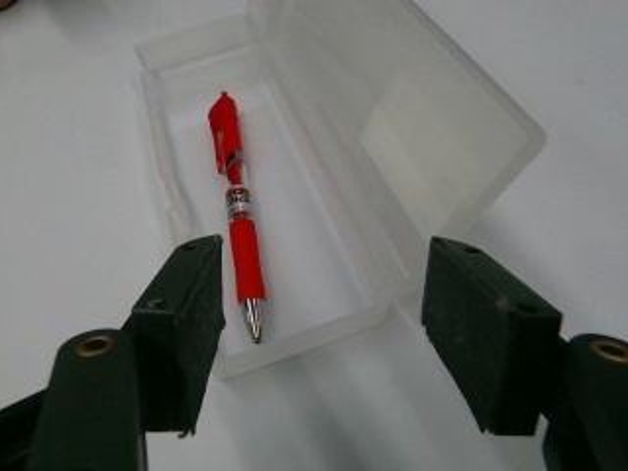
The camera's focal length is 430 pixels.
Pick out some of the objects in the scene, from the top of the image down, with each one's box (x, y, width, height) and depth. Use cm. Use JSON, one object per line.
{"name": "clear plastic box", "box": [137, 0, 407, 379], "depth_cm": 13.0}
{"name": "red pen", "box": [208, 92, 57, 251], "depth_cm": 20.8}

